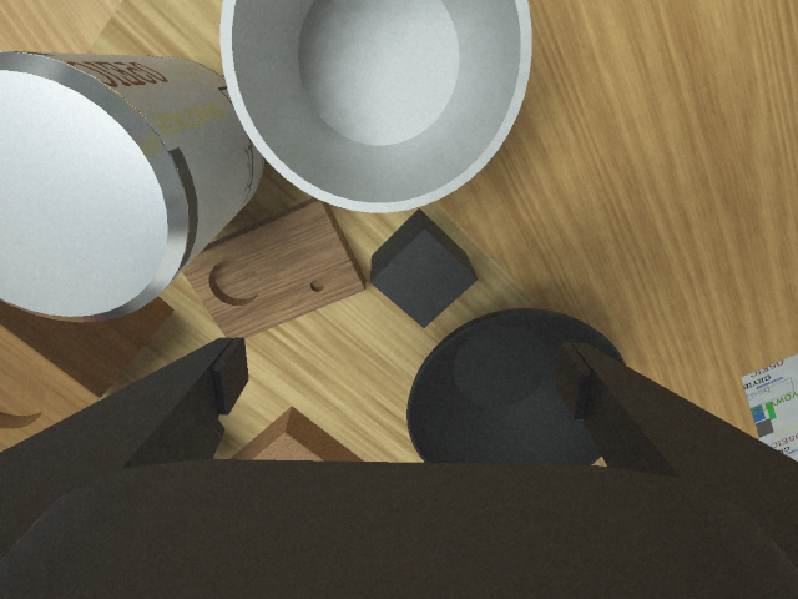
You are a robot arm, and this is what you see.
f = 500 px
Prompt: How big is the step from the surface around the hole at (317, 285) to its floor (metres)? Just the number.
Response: 0.005

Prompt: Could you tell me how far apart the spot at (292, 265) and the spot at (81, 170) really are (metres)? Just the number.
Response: 0.120

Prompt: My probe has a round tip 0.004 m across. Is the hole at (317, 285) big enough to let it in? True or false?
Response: True.

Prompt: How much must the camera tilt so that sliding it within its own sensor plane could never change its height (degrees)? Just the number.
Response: 25

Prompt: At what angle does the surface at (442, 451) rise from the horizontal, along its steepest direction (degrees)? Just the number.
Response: 62

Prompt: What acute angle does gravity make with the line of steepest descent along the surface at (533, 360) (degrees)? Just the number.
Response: 90

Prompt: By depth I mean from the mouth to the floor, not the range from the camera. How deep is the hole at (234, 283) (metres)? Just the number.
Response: 0.008

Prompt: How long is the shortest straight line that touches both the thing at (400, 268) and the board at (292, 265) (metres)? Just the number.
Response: 0.008

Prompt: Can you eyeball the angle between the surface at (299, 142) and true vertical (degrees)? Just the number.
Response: 4

